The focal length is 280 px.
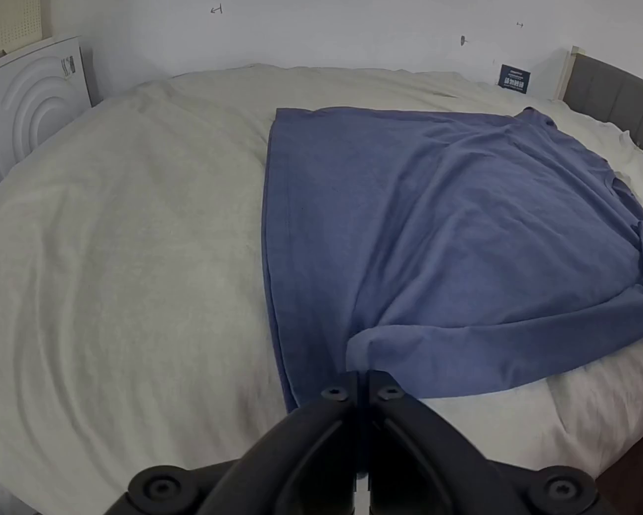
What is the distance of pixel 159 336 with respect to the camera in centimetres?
17.3

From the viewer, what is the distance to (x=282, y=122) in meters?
0.388

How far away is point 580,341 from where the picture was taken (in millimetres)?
135

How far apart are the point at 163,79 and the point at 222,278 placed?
1196 mm

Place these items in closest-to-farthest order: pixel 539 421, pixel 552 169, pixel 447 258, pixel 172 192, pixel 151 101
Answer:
1. pixel 539 421
2. pixel 447 258
3. pixel 172 192
4. pixel 552 169
5. pixel 151 101

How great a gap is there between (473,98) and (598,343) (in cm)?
69.5

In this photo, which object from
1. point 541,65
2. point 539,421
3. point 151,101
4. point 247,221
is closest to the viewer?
point 539,421

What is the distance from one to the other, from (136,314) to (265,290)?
10.4 centimetres

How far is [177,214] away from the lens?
0.253m

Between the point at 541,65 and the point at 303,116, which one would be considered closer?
the point at 303,116

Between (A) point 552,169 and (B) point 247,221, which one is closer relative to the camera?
(B) point 247,221

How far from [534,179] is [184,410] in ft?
1.499

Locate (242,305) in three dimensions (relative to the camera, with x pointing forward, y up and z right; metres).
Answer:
(0.191, -0.033, -0.055)

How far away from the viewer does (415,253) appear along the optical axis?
21.9 cm

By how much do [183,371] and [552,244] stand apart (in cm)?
33.4

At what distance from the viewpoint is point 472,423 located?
0.434 ft

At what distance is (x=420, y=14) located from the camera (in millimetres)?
768

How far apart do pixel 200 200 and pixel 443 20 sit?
1165 mm

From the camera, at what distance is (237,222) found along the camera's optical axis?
0.243 meters

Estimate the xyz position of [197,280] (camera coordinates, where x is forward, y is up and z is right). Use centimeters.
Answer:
(20.4, -1.8, -9.5)

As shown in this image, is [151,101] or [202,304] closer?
[202,304]

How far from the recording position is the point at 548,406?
12.8cm

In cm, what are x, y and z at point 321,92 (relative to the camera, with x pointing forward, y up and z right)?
(52.8, 34.5, -0.9)
